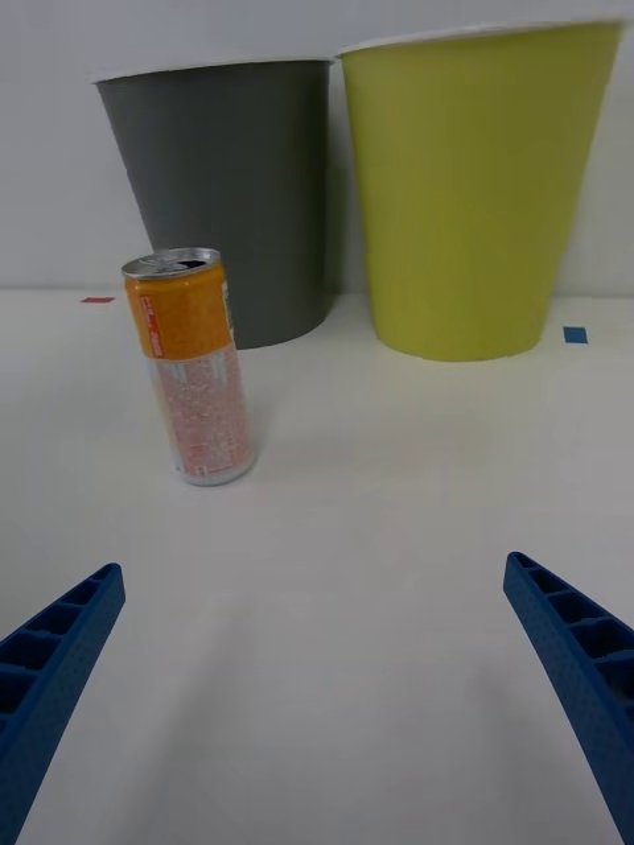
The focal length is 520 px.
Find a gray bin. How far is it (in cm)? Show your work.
Pixel: (225, 200)
Edge pixels: (213, 67), (236, 342)
Span in the image = sqrt((236 - 213)^2 + (342 - 67)^2) = 276 px
Real span: about 21.6 cm
Depth = focal length * real span / span in the image = 520 * 21.6 / 276 = 40.7 cm
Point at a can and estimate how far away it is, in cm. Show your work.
Pixel: (197, 371)
Edge pixels: (169, 249), (209, 485)
Span in the image = sqrt((209 - 169)^2 + (485 - 249)^2) = 239 px
Real span: about 13.7 cm
Depth = focal length * real span / span in the image = 520 * 13.7 / 239 = 29.8 cm
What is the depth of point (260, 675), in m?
0.211
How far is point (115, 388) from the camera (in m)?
0.448
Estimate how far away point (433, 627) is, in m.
0.224
